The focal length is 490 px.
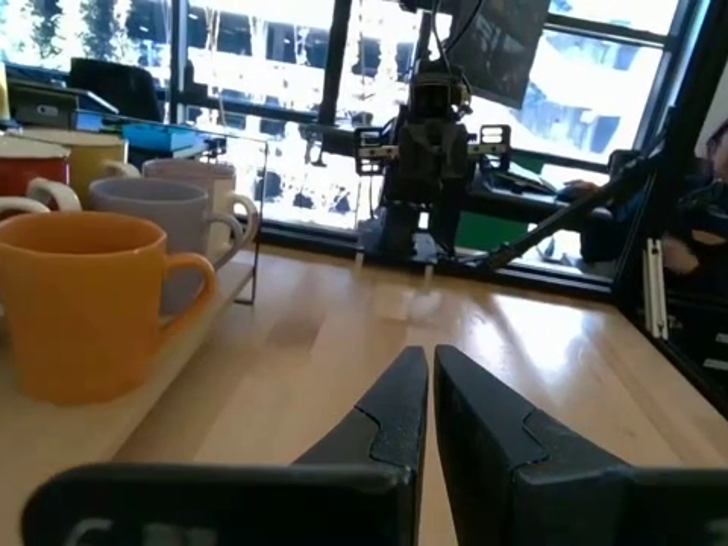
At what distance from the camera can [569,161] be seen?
3239mm

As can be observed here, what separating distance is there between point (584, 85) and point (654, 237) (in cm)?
281.4

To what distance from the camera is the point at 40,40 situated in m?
2.993

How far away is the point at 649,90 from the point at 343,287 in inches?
128.79

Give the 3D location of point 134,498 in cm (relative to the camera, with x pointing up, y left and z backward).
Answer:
(-1.6, 1.7, -3.5)

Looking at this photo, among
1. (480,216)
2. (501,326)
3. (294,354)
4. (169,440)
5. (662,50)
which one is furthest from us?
(662,50)

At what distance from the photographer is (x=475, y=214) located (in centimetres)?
123.5

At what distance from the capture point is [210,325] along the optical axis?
0.421 metres

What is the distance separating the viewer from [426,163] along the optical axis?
556 mm

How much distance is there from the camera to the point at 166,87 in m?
3.110

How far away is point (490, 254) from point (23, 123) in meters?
1.930

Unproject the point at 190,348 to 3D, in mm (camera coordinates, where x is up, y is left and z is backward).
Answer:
(-58, 133, -381)

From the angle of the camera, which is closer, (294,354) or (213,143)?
(294,354)

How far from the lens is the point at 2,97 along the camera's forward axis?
6.007 feet

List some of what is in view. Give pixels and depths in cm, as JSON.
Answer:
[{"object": "orange mug", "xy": [82, 296], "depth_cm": 26.5}]

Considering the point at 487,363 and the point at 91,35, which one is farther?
the point at 91,35

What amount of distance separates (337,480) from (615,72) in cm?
365.5

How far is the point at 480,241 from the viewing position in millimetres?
1268
